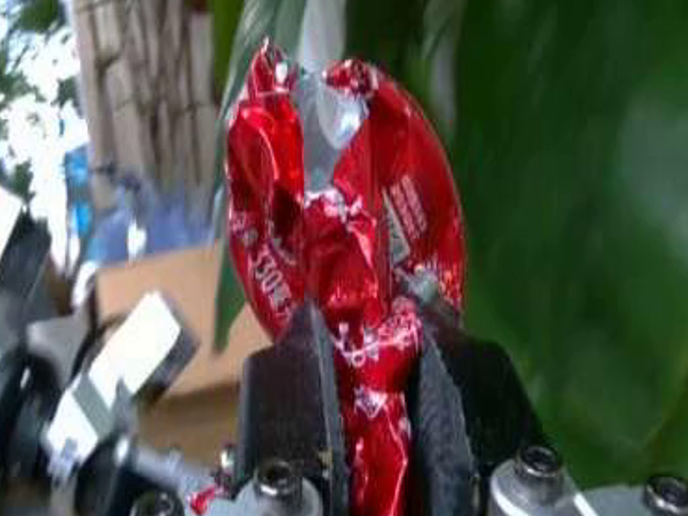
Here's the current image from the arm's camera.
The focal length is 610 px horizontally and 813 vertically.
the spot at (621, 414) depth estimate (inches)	11
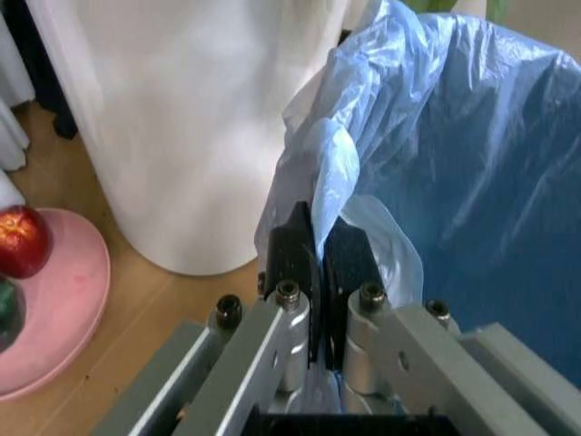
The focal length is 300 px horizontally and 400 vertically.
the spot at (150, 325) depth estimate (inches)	18
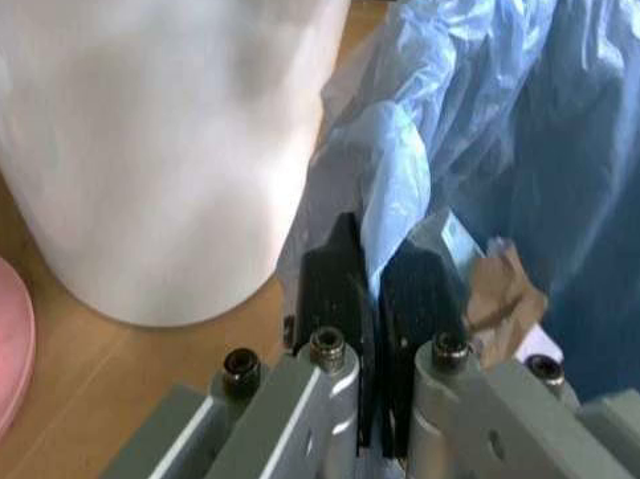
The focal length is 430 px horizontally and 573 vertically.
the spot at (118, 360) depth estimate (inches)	19
